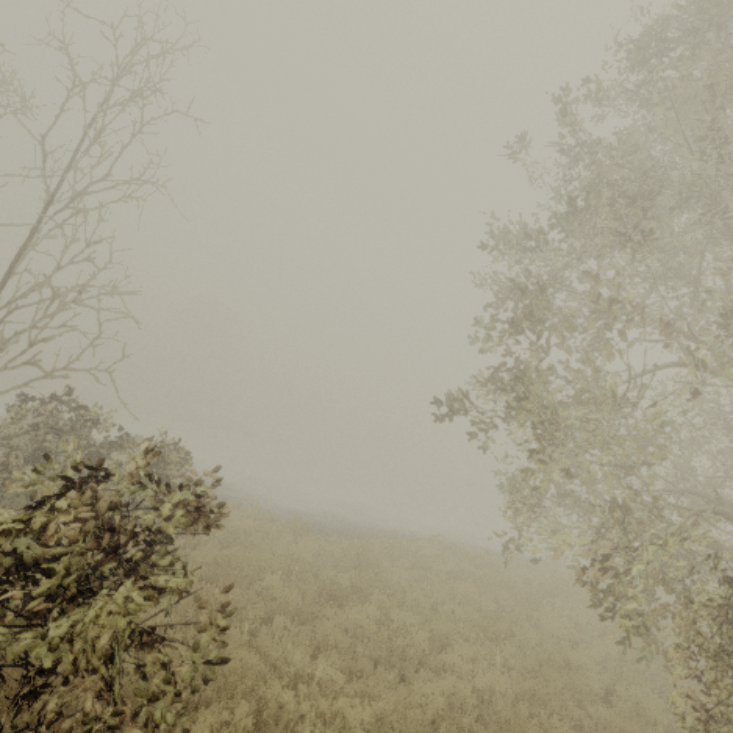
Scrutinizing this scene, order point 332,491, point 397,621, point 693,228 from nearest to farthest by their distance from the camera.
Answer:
point 397,621
point 693,228
point 332,491

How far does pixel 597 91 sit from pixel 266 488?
68.6 ft

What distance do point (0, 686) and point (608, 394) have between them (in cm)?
814

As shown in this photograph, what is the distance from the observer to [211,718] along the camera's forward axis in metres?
5.47

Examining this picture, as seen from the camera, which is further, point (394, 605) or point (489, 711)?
point (394, 605)

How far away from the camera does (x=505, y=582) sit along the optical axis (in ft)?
44.9

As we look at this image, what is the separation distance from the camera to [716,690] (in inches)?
198

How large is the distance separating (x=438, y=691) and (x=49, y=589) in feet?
15.9

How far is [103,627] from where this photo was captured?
3695 millimetres

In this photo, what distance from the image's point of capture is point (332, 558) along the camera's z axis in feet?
41.5

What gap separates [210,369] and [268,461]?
113 feet

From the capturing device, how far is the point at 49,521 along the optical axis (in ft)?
13.2

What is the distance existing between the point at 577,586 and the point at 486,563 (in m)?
2.75

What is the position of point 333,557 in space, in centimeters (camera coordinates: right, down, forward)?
(-78, 460, 1267)

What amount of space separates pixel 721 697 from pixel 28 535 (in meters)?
6.35

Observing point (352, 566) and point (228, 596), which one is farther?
point (352, 566)

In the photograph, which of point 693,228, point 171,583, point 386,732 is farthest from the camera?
point 693,228

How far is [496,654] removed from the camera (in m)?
9.30

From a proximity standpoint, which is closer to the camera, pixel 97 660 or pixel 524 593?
pixel 97 660
